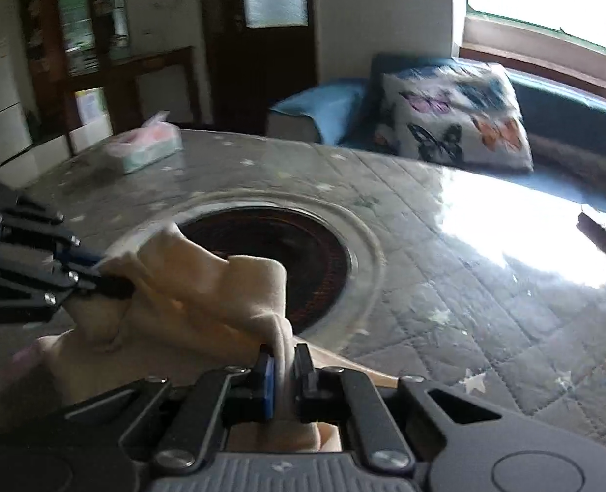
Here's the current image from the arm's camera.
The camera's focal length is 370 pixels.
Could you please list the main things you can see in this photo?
Gripper jaws, beige cloth, table, tissue box, blue sofa, butterfly pillow, door, window
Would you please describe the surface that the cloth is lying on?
The cloth is on a shiny grey table covering with a diamond pattern and stars, around a dark round center.
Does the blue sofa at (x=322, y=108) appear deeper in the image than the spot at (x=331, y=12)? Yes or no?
No.
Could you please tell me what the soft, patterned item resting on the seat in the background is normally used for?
Cushioning or resting against
